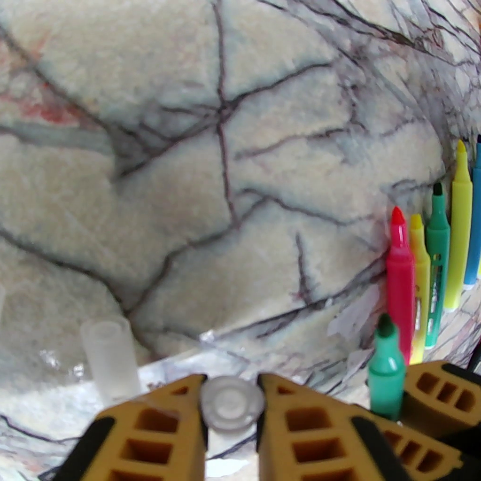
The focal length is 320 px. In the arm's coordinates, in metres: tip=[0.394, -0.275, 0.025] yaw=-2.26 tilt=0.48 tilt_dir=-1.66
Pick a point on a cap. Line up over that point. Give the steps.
Cap: pixel (232, 403)
Where the gripper would land: (198, 350)
Error right in the image: about -0.006 m (as if seen from straight overhead; perspective puts the point's pixel right of the landing spot)
Error up in the image: about 0.008 m (as if seen from straight overhead; perspective puts the point's pixel below the landing spot)
Image right, in the arm's axes = (cos(yaw), sin(yaw)) = (cos(-2.26), sin(-2.26)) = (-0.636, -0.772)
Image up, in the arm's axes = (-sin(yaw), cos(yaw)) = (0.772, -0.636)
Move = error right * image right + error up * image up = -0.006 * (-0.636, -0.772) + 0.008 * (0.772, -0.636) = (0.010, 0.000) m
New position = tip + move = (0.394, -0.275) + (0.010, 0.000) = (0.404, -0.275) m
Length of the move = sqrt(0.010^2 + 0.000^2) = 0.010 m
Lined up already (within 0.02 m)? 0.010 < 0.02, so yes
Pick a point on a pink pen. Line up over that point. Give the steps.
Pink pen: pixel (399, 261)
Where the gripper would land: (198, 350)
Error right in the image: about 0.097 m
Error up in the image: about 0.023 m
Image right, in the arm's axes = (cos(yaw), sin(yaw)) = (cos(-2.26), sin(-2.26)) = (-0.636, -0.772)
Image up, in the arm's axes = (-sin(yaw), cos(yaw)) = (0.772, -0.636)
Move = error right * image right + error up * image up = 0.097 * (-0.636, -0.772) + 0.023 * (0.772, -0.636) = (-0.044, -0.090) m
New position = tip + move = (0.394, -0.275) + (-0.044, -0.090) = (0.350, -0.365) m
Length of the move = sqrt((-0.044)^2 + (-0.090)^2) = 0.100 m
Lined up already (within 0.02 m)? 0.100 >= 0.02, so no
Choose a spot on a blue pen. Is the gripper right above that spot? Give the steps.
Blue pen: pixel (480, 173)
Where the gripper would land: (198, 350)
Error right in the image: about 0.208 m
Error up in the image: about 0.073 m
Image right, in the arm's axes = (cos(yaw), sin(yaw)) = (cos(-2.26), sin(-2.26)) = (-0.636, -0.772)
Image up, in the arm's axes = (-sin(yaw), cos(yaw)) = (0.772, -0.636)
Move = error right * image right + error up * image up = 0.208 * (-0.636, -0.772) + 0.073 * (0.772, -0.636) = (-0.076, -0.207) m
New position = tip + move = (0.394, -0.275) + (-0.076, -0.207) = (0.318, -0.482) m
Length of the move = sqrt((-0.076)^2 + (-0.207)^2) = 0.221 m
Lined up (within 0.02 m)? 0.221 >= 0.02, so no
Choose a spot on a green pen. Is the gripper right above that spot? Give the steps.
Green pen: pixel (437, 229)
Where the gripper would land: (198, 350)
Error right in the image: about 0.133 m
Error up in the image: about 0.036 m
Image right, in the arm's axes = (cos(yaw), sin(yaw)) = (cos(-2.26), sin(-2.26)) = (-0.636, -0.772)
Image up, in the arm's axes = (-sin(yaw), cos(yaw)) = (0.772, -0.636)
Move = error right * image right + error up * image up = 0.133 * (-0.636, -0.772) + 0.036 * (0.772, -0.636) = (-0.057, -0.126) m
New position = tip + move = (0.394, -0.275) + (-0.057, -0.126) = (0.337, -0.401) m
Length of the move = sqrt((-0.057)^2 + (-0.126)^2) = 0.138 m
Lined up (within 0.02 m)? 0.138 >= 0.02, so no
